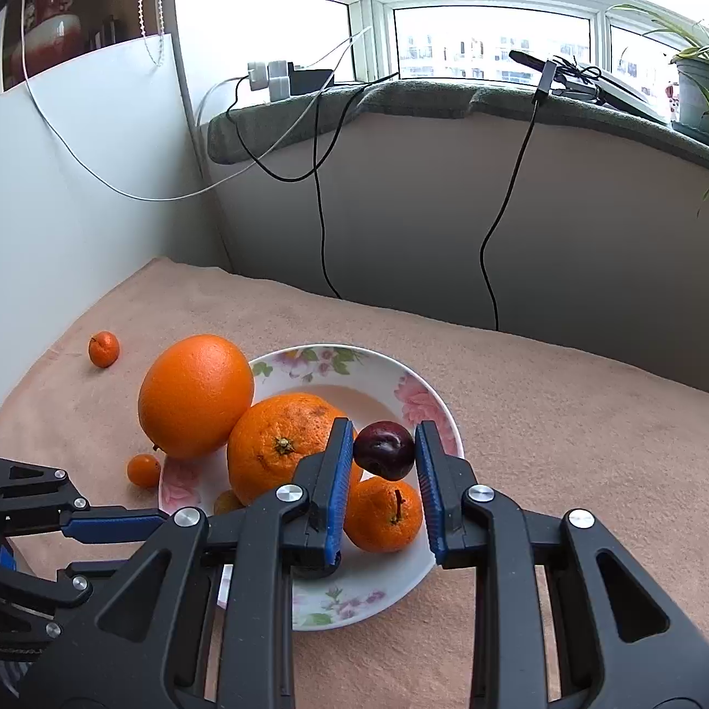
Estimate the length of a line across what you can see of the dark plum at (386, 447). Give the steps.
True size ≈ 2.1 cm
Edge pixels: (374, 474), (397, 423)
Apparent size = √((397 - 374)² + (474 - 423)²) = 56 px
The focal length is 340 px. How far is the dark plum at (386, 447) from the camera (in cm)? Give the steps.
Distance = focal length × true size / apparent size = 340 × 2.1 / 56 = 12.8 cm
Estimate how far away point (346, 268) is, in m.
0.474
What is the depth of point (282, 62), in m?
0.357
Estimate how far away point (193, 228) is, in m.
0.521
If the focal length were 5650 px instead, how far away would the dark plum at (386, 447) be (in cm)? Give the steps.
Distance = focal length × true size / apparent size = 5650 × 2.1 / 56 = 211.9 cm
